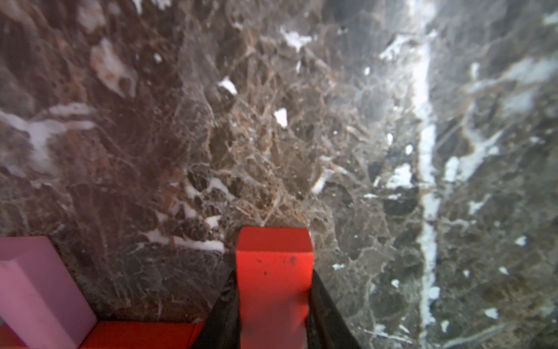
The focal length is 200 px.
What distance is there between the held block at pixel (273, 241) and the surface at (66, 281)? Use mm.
113
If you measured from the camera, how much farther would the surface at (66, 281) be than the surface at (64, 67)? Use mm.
35
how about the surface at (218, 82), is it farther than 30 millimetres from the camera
Yes.
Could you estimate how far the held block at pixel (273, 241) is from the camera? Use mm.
80
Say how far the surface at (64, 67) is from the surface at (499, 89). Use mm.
144
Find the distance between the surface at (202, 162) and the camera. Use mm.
77
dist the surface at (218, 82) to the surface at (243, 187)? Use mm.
38
